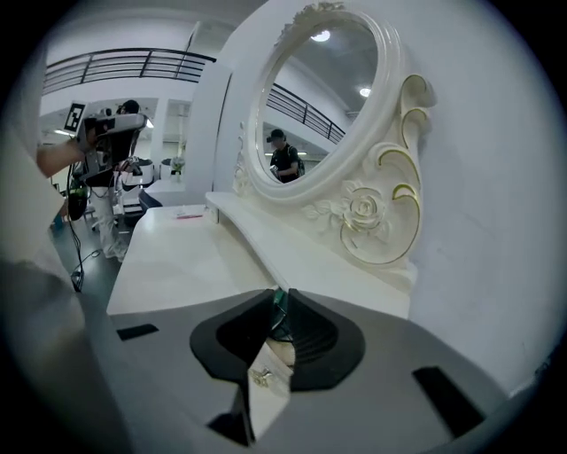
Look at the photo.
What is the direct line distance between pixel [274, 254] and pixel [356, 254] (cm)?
14.2 centimetres
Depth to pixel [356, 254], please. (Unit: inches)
8.3 inches
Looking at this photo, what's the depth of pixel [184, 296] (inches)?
7.5 inches
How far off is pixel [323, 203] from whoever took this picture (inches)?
10.1 inches
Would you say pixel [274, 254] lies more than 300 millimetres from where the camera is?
No
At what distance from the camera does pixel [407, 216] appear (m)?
0.148 metres
